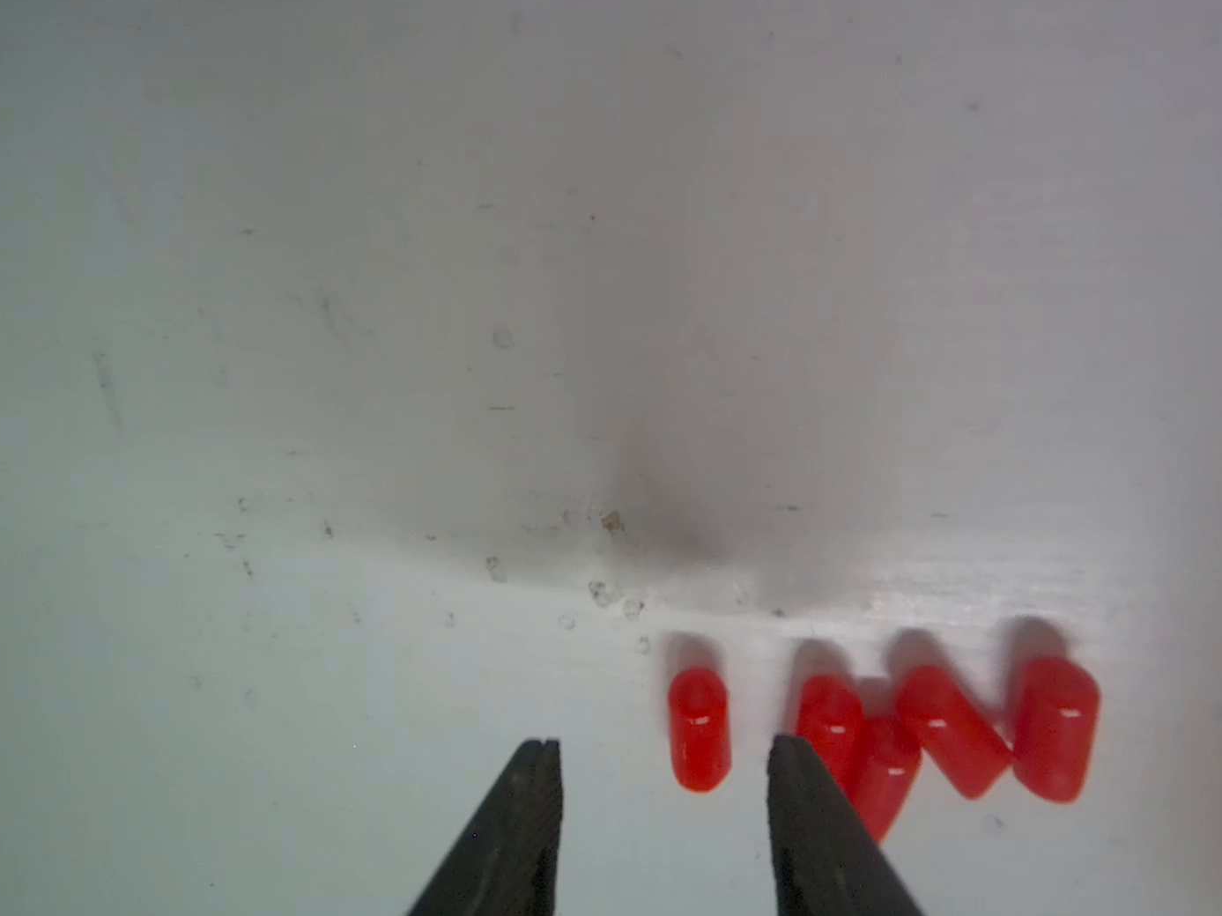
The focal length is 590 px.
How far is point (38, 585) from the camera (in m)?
0.142
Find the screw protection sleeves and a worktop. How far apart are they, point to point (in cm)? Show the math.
Screw protection sleeves: pixel (699, 739), depth ≈ 11.4 cm
Worktop: pixel (290, 322), depth ≈ 11.1 cm
Gap in the image plane ≈ 10.7 cm
Depth gap = 11.4 - 11.1 = 0.3 cm
Straight-line distance = √(gap in the image plane² + depth gap²) = √(10.7² + 0.3²) = 10.7 cm
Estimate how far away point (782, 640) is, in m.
0.115
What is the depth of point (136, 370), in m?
0.119
